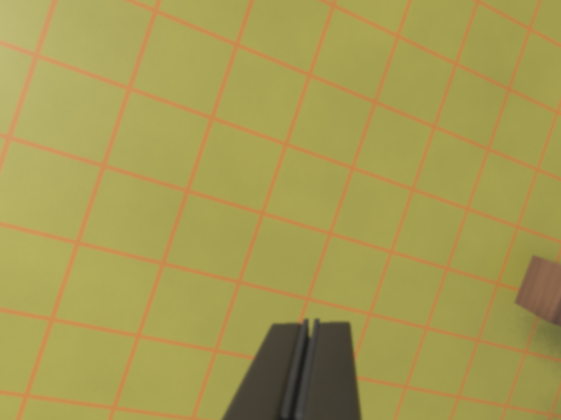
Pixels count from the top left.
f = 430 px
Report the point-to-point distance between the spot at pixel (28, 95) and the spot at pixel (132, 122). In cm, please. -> 3.4
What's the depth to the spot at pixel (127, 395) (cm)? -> 19.3
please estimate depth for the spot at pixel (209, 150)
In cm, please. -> 18.1
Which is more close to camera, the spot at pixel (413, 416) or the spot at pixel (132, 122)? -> spot at pixel (132, 122)
